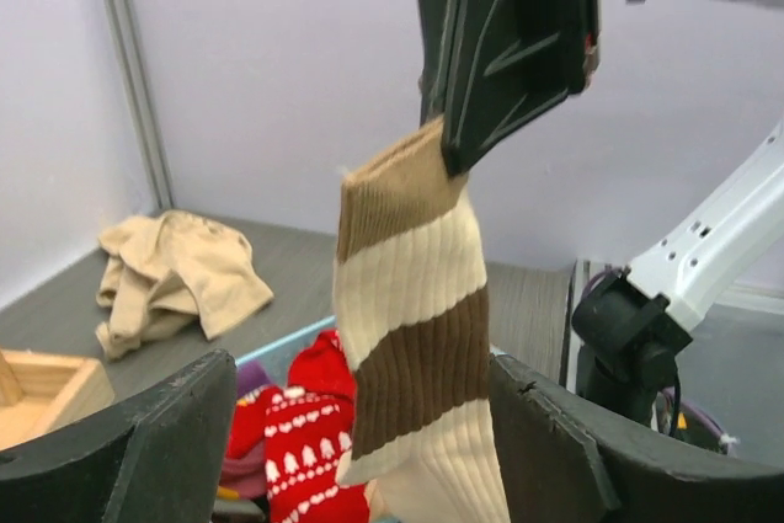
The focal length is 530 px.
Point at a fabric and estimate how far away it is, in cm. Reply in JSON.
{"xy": [179, 276], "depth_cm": 62.3}
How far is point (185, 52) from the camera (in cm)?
82.3
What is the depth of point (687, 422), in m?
0.532
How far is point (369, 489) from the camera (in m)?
0.355
